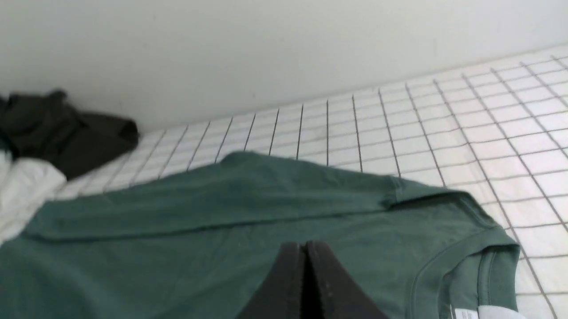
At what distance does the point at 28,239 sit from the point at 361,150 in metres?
0.493

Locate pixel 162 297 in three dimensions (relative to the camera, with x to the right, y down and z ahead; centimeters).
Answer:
(-14.0, 14.1, 43.5)

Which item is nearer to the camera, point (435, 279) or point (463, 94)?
point (435, 279)

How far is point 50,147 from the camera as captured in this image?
0.715 meters

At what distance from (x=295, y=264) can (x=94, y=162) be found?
734 mm

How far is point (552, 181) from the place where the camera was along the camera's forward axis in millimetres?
434

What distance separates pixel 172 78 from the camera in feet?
2.414

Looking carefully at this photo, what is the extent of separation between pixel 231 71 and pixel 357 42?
22.6 centimetres

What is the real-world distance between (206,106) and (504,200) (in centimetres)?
54.6

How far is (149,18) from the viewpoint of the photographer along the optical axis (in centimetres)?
65.1

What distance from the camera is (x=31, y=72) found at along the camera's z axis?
2.416 ft

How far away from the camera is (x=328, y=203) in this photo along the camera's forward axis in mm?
493

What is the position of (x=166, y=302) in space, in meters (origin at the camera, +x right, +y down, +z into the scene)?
(-0.134, 0.145, 0.429)

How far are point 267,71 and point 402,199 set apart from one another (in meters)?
0.366

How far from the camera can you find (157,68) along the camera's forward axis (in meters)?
0.721

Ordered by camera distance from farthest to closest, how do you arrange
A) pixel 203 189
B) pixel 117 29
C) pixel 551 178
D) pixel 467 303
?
1. pixel 117 29
2. pixel 203 189
3. pixel 551 178
4. pixel 467 303

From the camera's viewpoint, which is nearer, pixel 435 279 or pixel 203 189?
pixel 435 279

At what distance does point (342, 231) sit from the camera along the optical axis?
454mm

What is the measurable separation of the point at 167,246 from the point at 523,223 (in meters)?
0.395

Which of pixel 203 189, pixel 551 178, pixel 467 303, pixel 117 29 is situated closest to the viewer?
pixel 467 303

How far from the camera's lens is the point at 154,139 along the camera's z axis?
2.599 feet

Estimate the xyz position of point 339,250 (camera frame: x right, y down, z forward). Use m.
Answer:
(0.051, 0.091, 0.434)

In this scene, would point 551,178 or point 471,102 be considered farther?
point 471,102
